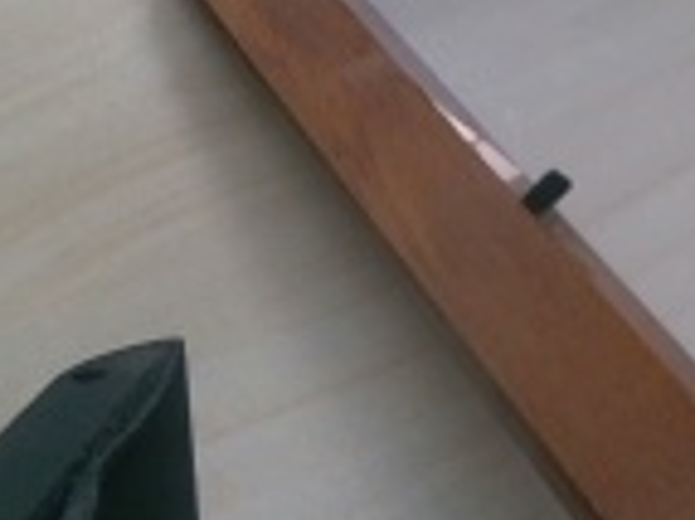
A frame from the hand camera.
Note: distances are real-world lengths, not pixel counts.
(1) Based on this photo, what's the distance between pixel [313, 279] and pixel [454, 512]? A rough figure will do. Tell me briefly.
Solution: Looks like 4 cm.
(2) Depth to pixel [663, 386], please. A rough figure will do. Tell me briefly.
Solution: 11 cm from the camera.
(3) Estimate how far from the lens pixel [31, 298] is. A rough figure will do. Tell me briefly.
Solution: 16 cm.
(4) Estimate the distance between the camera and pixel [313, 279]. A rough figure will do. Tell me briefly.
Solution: I'd say 16 cm.
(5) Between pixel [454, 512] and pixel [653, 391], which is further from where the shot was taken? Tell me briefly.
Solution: Pixel [454, 512], I'd say.
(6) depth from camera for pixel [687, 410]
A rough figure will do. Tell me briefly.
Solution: It's 11 cm away.
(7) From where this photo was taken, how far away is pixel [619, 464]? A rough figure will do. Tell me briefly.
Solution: I'd estimate 10 cm.
